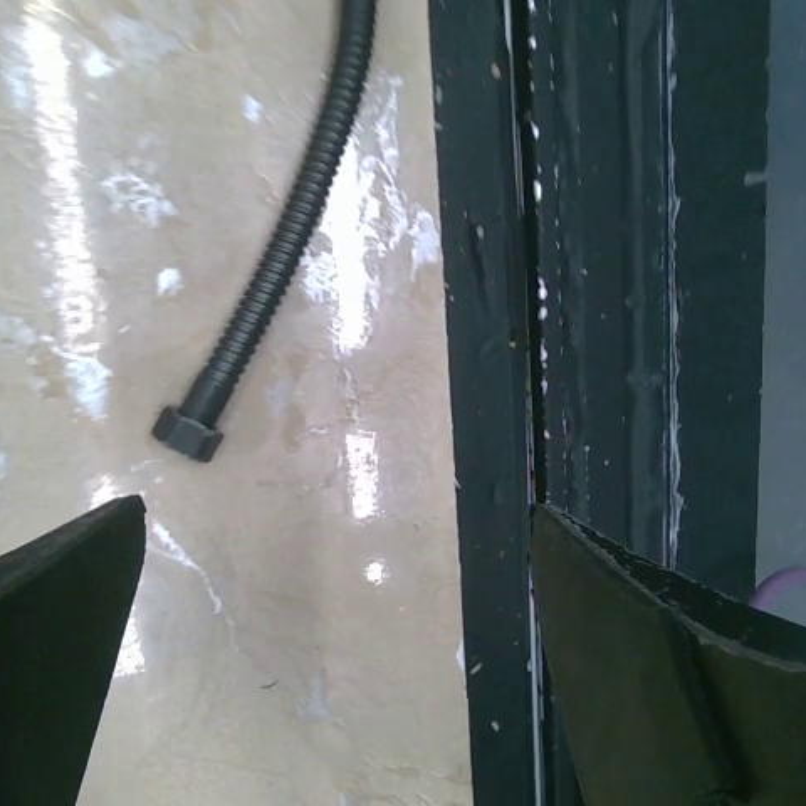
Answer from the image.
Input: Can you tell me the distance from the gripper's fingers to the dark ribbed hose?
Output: 10.4 centimetres.
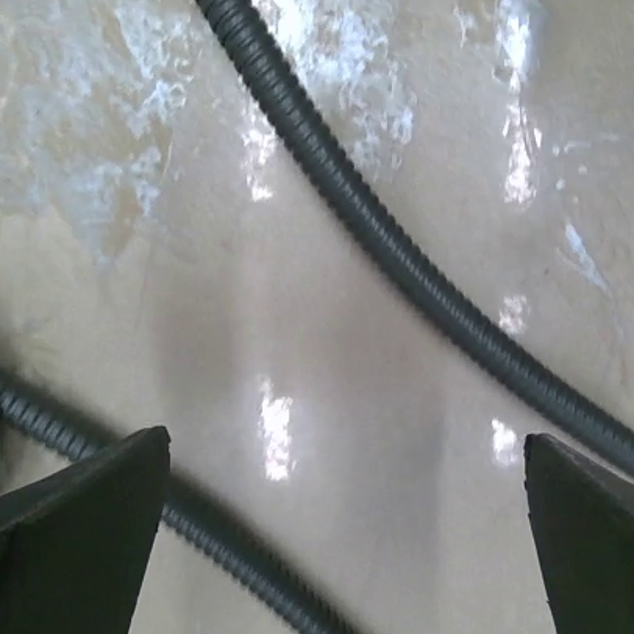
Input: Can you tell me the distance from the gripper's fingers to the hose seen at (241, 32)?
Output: 11.6 centimetres.
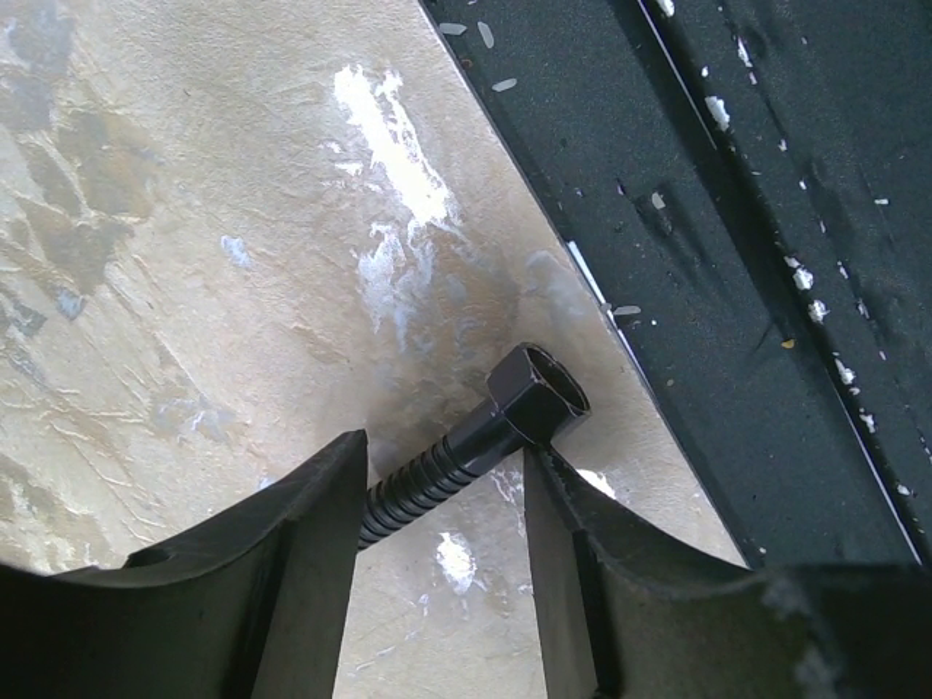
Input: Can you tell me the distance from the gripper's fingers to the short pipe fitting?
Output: 3.3 centimetres.
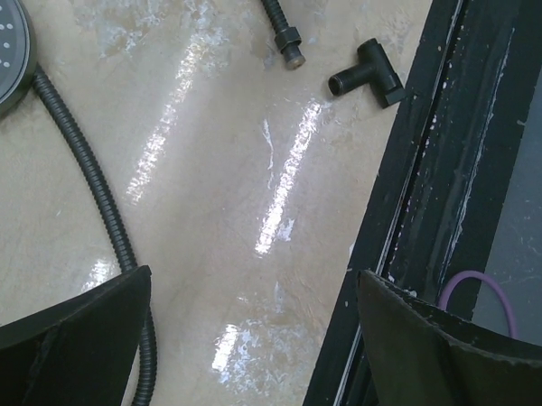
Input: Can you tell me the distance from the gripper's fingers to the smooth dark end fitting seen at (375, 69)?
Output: 26.8 centimetres.
